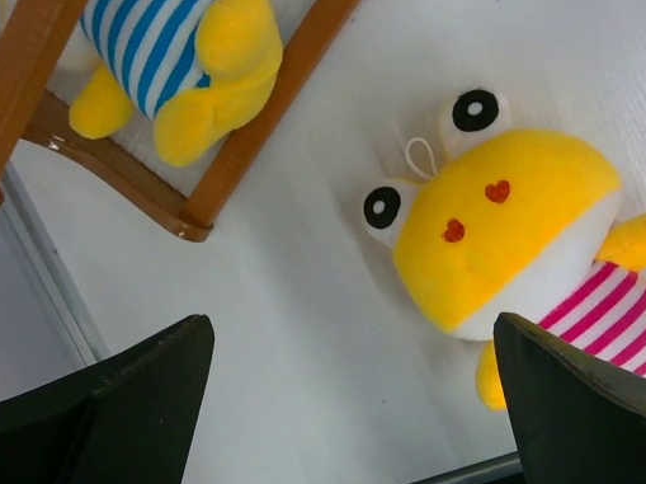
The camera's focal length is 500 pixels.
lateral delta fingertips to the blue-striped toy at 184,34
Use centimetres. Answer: For the fingers to line up with the blue-striped toy at 184,34, the hand should shift 7.8 cm left.
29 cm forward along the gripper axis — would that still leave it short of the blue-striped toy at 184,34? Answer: No
